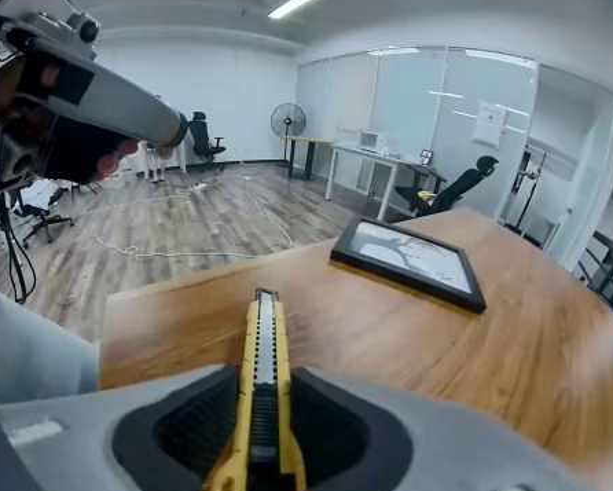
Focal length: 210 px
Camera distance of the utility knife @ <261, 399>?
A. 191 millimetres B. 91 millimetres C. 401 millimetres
B
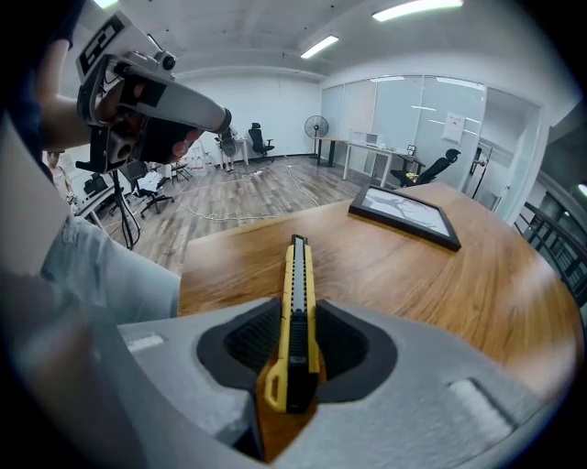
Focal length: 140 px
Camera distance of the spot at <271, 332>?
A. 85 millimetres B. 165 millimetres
A
